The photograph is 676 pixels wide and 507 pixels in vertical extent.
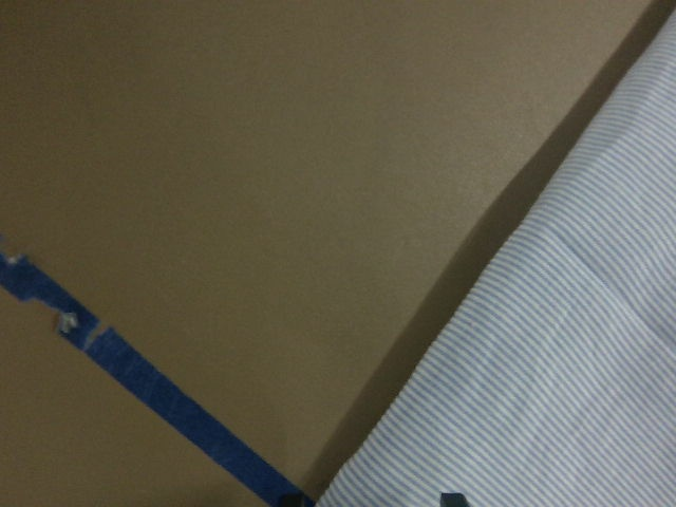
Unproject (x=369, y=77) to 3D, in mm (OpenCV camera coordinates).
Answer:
(10, -60, 165)

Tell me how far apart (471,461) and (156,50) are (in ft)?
0.537

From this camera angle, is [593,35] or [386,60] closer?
[386,60]

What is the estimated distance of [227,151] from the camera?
0.152 meters

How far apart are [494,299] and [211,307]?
0.095 m

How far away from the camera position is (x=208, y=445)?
0.155m

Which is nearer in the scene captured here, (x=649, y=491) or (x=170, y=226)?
(x=170, y=226)

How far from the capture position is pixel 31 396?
139mm

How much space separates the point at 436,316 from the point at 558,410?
0.053 m

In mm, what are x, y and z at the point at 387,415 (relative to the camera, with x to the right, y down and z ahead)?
(16, 54, 166)

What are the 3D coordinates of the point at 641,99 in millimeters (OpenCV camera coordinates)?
(116, -60, 187)

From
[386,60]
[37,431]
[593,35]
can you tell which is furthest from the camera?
[593,35]

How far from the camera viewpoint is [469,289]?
0.600 feet

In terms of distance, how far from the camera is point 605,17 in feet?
0.644

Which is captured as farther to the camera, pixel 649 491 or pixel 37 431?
pixel 649 491

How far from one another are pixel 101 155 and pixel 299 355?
3.37 inches

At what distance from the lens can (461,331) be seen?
16.9cm

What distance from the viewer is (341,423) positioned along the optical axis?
0.555 feet

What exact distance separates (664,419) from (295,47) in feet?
0.625

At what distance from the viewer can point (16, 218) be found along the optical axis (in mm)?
136

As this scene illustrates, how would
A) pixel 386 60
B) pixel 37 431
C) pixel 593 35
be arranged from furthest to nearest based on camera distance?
pixel 593 35
pixel 386 60
pixel 37 431

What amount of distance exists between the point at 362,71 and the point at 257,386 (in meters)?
0.110

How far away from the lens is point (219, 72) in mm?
151
